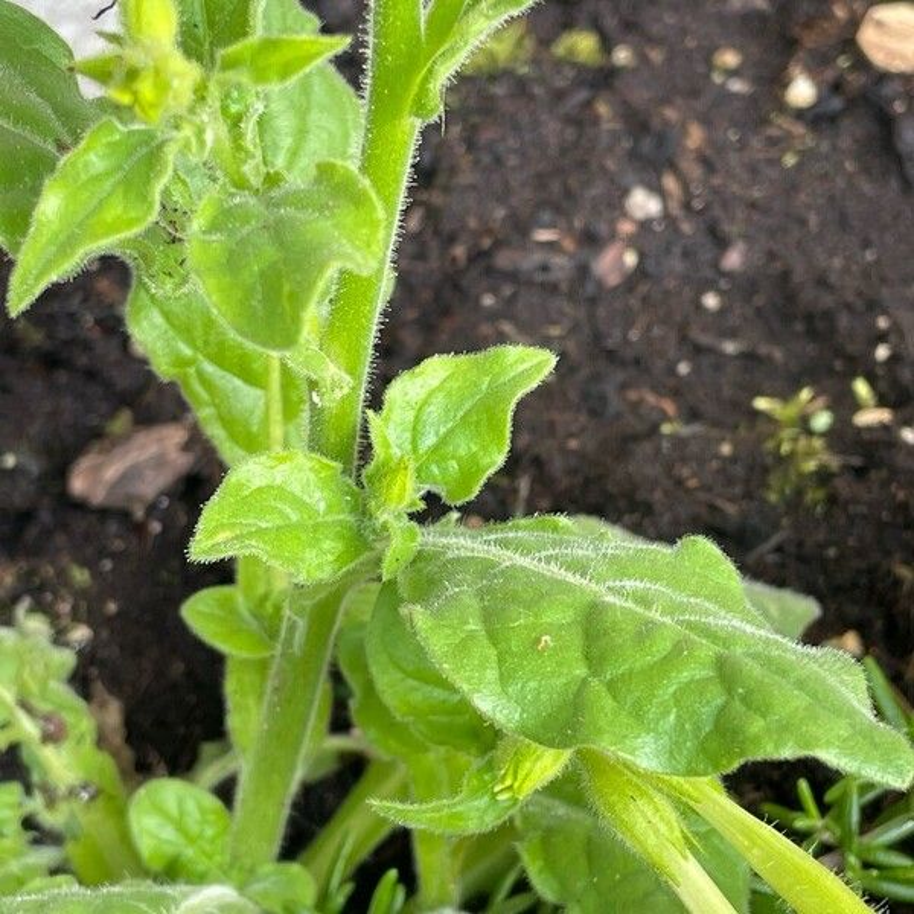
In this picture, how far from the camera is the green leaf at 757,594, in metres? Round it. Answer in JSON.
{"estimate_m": 0.42}
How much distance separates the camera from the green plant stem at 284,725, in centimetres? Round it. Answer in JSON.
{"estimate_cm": 37}
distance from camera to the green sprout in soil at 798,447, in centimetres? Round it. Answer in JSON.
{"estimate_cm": 47}
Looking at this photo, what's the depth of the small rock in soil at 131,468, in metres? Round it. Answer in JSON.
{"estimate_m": 0.46}
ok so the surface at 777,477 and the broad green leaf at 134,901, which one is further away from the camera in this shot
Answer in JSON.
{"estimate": "surface at 777,477"}
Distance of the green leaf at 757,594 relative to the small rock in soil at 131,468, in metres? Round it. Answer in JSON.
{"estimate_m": 0.14}
